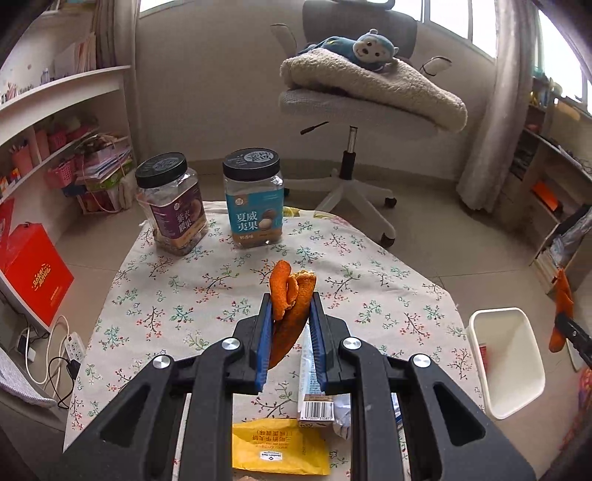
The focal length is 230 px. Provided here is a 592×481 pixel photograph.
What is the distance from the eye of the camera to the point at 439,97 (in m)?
0.419

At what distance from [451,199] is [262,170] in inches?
56.44

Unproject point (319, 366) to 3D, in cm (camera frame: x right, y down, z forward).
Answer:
(1.0, 4.3, 7.1)

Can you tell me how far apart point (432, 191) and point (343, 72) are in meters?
1.138

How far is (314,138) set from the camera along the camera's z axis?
1142 mm

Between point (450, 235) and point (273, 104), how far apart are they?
3.650 feet

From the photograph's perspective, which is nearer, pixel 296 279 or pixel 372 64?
pixel 296 279

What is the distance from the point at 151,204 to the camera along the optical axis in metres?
0.317

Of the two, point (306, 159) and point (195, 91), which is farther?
point (306, 159)

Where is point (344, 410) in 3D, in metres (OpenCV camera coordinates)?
(0.050, 0.156, 0.170)

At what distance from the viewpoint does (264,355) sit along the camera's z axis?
77mm

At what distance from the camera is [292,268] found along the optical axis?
38.9 cm

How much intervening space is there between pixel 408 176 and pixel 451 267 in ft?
2.386

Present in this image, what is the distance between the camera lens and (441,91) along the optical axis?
1.395 feet

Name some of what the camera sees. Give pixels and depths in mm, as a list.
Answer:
- grey chair (355, 107): 493 mm

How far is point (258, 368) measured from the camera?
0.068 meters

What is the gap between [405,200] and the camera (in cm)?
113.3

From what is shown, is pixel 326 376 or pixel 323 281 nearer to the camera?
pixel 326 376
